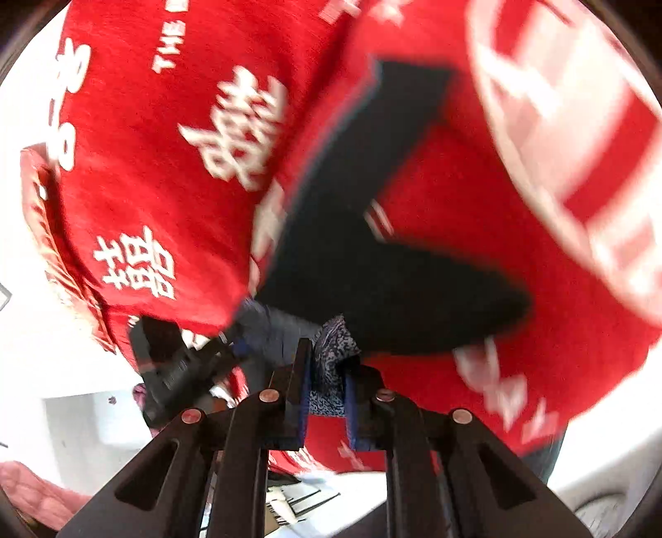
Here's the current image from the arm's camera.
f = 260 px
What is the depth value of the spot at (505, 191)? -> 13.5 cm
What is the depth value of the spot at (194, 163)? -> 34.5 cm
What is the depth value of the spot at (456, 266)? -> 17.1 cm
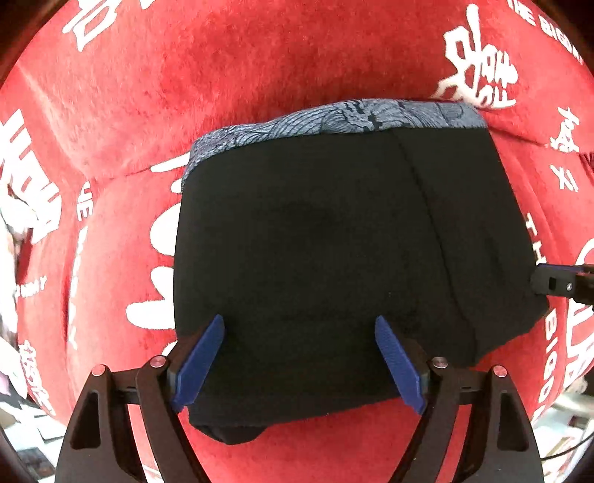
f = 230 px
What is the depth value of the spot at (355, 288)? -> 11.9 cm
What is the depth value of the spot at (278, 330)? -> 11.2 cm
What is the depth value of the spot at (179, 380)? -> 6.2 cm
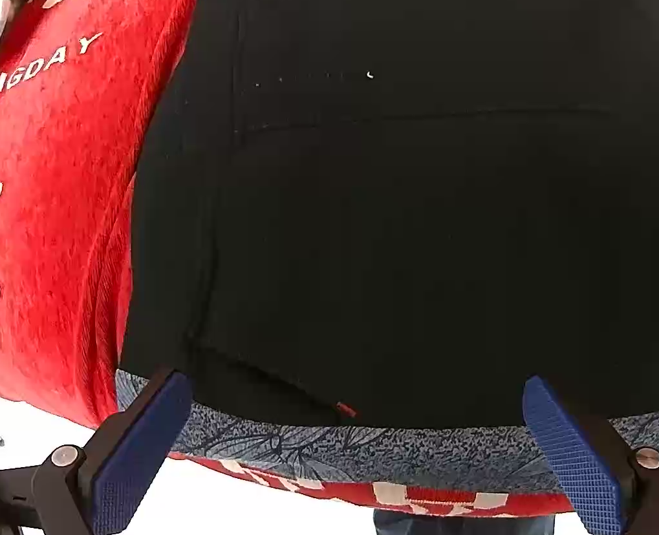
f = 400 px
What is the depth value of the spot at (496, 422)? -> 12.5 cm
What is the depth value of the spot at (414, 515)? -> 38.7 cm
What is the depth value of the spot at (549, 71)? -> 13.3 cm
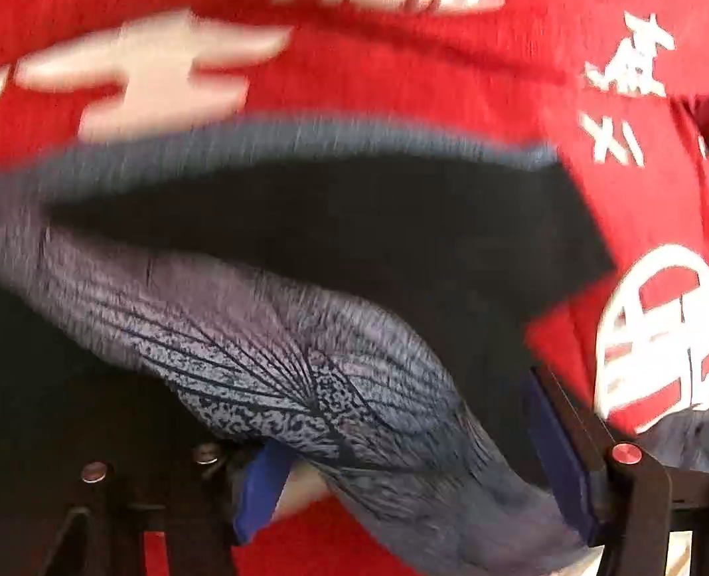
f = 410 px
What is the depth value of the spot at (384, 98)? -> 24.3 cm
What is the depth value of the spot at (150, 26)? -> 18.5 cm
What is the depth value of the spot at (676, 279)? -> 35.6 cm
